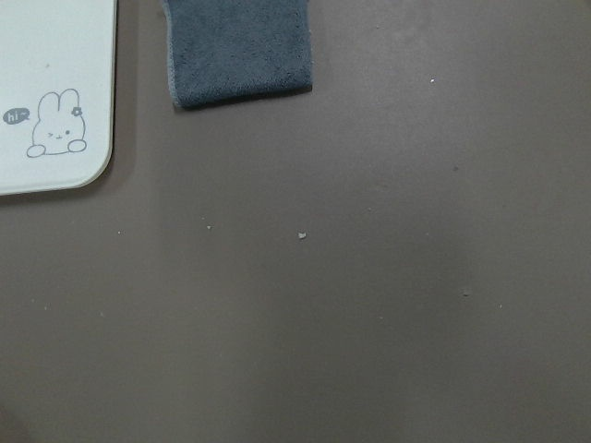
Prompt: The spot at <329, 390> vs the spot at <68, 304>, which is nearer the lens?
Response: the spot at <329, 390>

